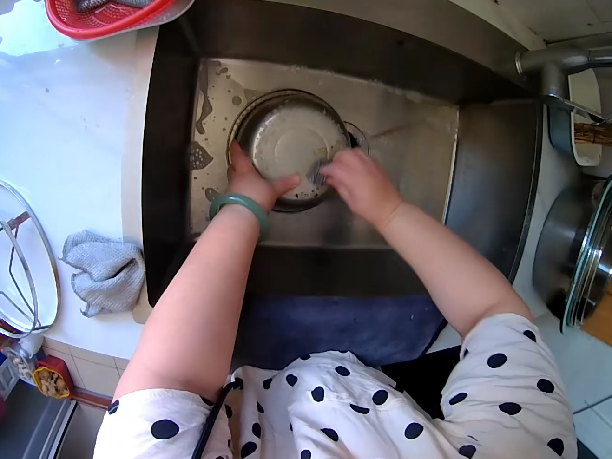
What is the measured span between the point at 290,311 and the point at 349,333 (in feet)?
0.272

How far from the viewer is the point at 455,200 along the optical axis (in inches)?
21.39

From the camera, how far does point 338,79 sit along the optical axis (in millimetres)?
445

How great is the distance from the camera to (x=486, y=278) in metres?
0.259

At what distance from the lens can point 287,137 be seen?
0.377 meters

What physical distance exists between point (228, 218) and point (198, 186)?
198 millimetres

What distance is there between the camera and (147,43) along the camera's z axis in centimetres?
19.6

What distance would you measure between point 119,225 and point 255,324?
0.179m

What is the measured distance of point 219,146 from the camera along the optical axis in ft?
1.460

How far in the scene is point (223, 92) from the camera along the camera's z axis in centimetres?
41.9

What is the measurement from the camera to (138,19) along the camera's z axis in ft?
0.480

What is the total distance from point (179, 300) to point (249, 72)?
1.233ft

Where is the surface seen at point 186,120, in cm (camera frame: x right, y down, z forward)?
(-18.9, -16.9, 40.0)

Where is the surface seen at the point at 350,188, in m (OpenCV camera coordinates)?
(0.057, -0.052, 0.356)

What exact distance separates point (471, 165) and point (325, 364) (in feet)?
1.536

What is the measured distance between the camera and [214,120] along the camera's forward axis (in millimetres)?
430

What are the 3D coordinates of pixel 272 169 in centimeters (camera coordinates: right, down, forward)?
(-4.6, -8.2, 38.6)
